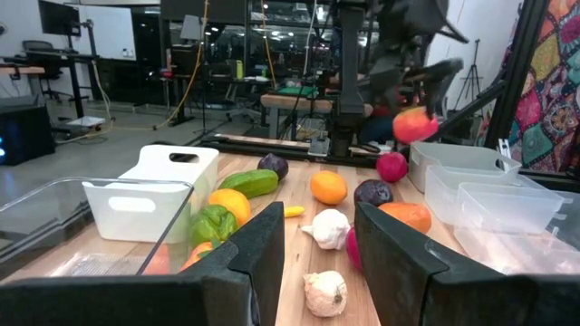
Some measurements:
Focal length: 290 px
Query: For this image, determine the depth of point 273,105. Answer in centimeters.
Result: 219 cm.
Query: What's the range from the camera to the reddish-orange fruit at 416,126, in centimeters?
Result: 56 cm.
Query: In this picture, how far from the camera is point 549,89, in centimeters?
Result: 241 cm.
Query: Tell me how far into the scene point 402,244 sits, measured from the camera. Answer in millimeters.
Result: 72 mm.
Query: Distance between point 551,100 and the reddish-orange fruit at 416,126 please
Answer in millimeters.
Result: 2648 mm.
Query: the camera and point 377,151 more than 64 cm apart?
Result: Yes.
